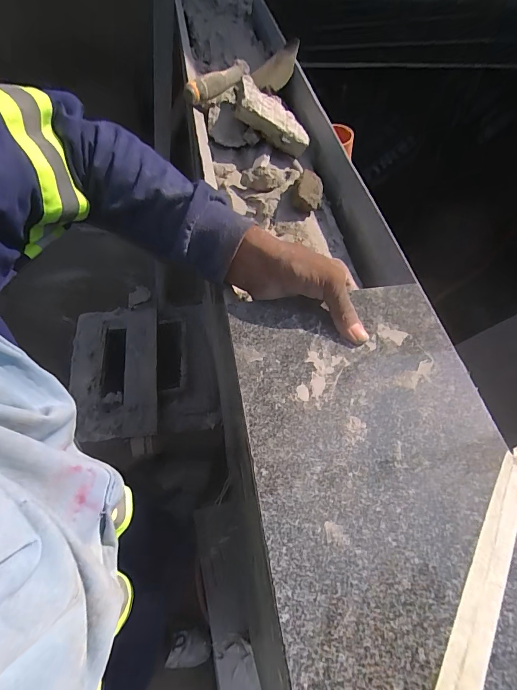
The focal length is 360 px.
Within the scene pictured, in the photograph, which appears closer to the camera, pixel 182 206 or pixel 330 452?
pixel 330 452

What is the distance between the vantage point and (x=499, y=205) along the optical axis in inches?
61.78

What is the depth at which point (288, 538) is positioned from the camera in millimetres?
246

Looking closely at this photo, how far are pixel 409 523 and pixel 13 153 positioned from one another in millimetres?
401

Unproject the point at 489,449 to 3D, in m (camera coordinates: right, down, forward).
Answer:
(0.186, 0.083, 0.289)

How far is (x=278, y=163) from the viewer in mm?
563

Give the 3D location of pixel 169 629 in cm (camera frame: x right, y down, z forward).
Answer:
(-26.4, 84.3, 106.7)

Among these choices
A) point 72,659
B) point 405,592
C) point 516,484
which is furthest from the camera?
point 516,484

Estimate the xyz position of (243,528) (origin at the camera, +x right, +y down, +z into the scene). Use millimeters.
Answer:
(-49, 613, 1206)

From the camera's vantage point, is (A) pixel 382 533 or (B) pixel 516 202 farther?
(B) pixel 516 202

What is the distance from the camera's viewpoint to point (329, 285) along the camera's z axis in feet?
1.044

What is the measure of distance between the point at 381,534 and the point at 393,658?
66 millimetres

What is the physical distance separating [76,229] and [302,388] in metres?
1.809

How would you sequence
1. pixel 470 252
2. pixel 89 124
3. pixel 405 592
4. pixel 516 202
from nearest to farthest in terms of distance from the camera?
pixel 405 592, pixel 89 124, pixel 516 202, pixel 470 252

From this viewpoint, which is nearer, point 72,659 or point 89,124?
point 72,659

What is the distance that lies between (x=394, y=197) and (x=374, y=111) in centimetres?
40.2

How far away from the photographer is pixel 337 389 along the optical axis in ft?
1.014

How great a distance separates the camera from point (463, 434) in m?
0.294

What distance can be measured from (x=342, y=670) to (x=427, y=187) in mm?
1644

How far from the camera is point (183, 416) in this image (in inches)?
45.68

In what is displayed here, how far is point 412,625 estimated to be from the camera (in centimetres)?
22.5

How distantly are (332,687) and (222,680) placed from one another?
110.6cm

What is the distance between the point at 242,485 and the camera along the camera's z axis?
1.225 m
